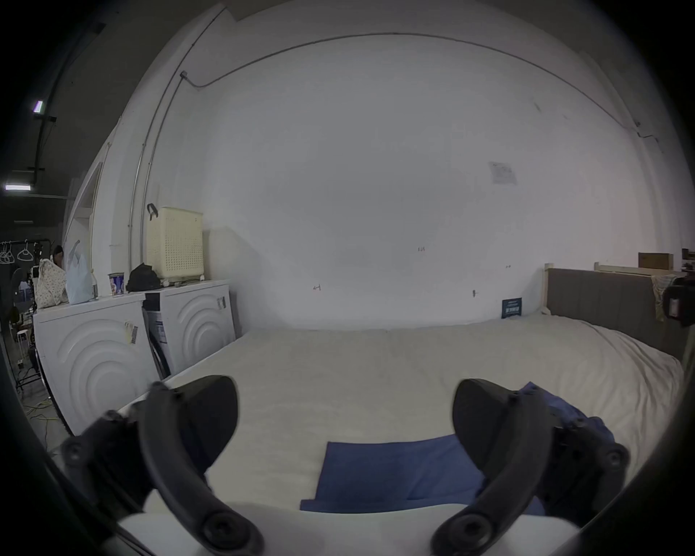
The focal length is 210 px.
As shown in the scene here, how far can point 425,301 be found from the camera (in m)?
1.17

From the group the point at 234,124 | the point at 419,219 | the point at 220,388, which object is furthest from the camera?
the point at 234,124

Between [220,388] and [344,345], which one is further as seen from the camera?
[344,345]

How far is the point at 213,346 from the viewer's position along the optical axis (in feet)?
3.32

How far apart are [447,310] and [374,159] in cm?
104.1

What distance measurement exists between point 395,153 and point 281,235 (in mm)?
898

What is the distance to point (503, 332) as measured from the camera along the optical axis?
840 millimetres

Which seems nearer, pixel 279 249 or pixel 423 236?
pixel 423 236

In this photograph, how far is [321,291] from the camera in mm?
1258

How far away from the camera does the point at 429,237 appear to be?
1142 mm

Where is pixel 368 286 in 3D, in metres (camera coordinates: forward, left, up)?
(1.214, -0.121, -0.045)

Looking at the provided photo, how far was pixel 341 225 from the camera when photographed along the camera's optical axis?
3.968ft

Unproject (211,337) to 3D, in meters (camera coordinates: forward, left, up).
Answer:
(1.006, 0.792, -0.338)

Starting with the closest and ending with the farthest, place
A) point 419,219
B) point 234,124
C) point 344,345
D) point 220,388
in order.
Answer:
point 220,388 → point 344,345 → point 419,219 → point 234,124

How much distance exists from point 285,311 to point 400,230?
892 millimetres

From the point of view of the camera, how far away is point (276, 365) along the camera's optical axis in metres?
0.73

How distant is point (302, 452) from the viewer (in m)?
0.33

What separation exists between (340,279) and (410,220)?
1.783ft

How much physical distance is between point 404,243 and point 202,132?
2.10 m

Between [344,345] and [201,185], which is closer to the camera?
[344,345]

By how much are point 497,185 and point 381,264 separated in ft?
3.19

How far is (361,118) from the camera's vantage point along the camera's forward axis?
44.34 inches

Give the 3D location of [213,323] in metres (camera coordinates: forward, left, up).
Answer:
(1.035, 0.796, -0.261)
